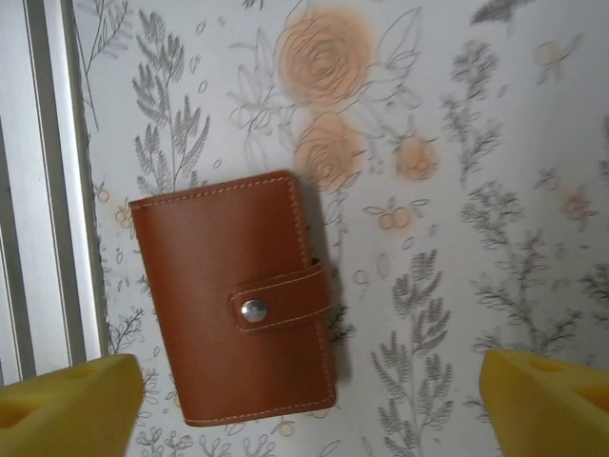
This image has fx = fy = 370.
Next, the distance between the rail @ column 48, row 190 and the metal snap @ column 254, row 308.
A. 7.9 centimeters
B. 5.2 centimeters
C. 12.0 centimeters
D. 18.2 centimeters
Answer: C. 12.0 centimeters
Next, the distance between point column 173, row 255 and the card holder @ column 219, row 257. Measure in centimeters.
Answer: 2.0 centimeters
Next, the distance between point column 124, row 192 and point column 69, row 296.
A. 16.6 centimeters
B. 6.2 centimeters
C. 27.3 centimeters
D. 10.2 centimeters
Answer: B. 6.2 centimeters
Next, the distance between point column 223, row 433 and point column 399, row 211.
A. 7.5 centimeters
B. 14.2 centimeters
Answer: B. 14.2 centimeters
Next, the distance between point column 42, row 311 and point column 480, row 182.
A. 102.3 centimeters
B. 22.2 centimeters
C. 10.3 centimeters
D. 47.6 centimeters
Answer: B. 22.2 centimeters
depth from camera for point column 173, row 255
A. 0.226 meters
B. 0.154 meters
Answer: B. 0.154 meters
